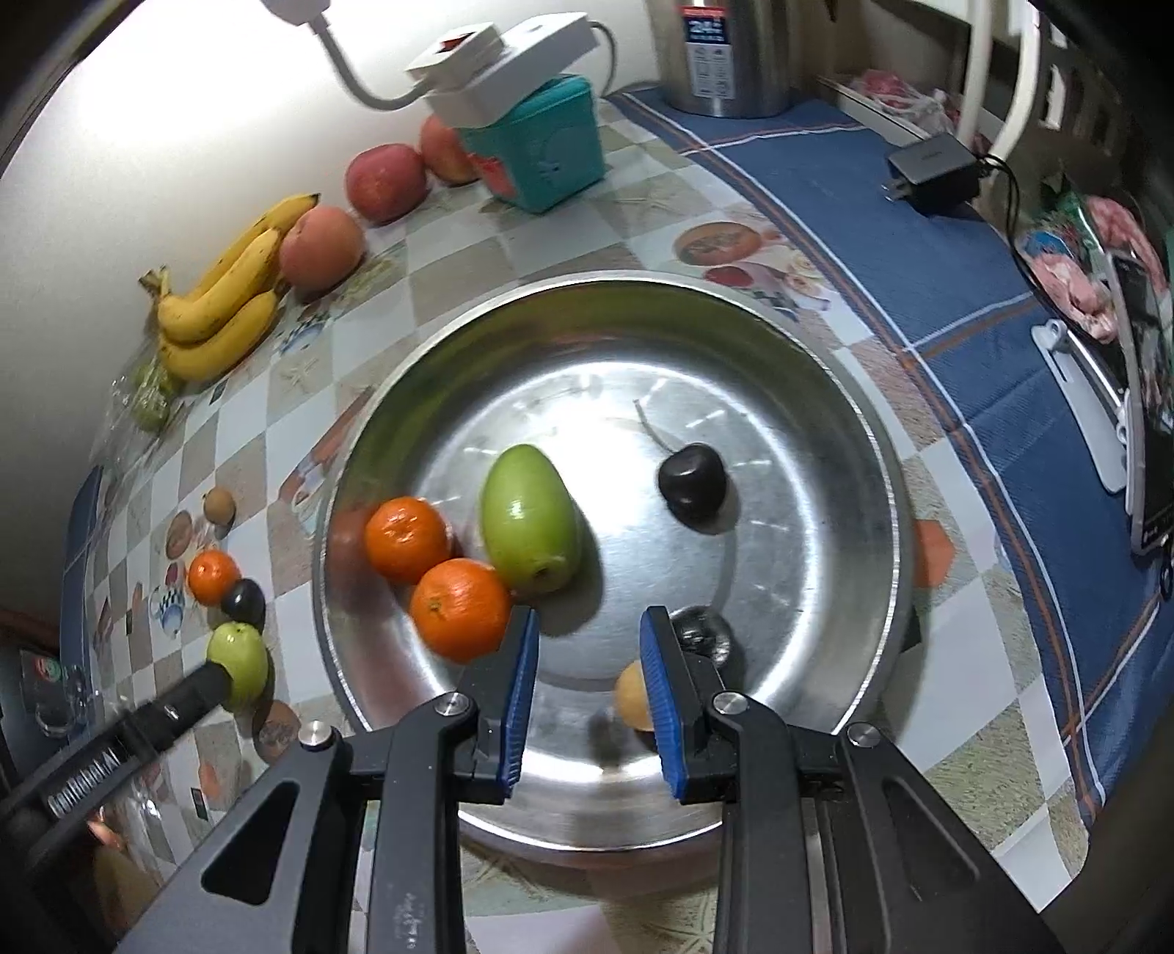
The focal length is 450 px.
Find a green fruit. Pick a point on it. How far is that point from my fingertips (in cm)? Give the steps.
Where the fingertips would meet: pixel (588, 628), depth ≈ 12.9 cm
Green fruit: pixel (532, 531), depth ≈ 15.1 cm
Ahead = object depth − fingertip depth = 15.1 − 12.9 = 2.2 cm
Right of the fingertips ≈ -1.9 cm
Down from the fingertips ≈ -2.7 cm
Straight-line distance = √(ahead² + right² + down²) = √(2.2² + (-1.9)² + (-2.7)²) = 4.0 cm
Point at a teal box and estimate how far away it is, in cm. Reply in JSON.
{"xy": [540, 153], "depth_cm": 21.7}
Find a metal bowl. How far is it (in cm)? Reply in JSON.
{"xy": [605, 369], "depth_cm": 20.3}
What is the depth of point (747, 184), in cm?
23.3
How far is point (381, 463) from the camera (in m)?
0.194
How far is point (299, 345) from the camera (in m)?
0.274
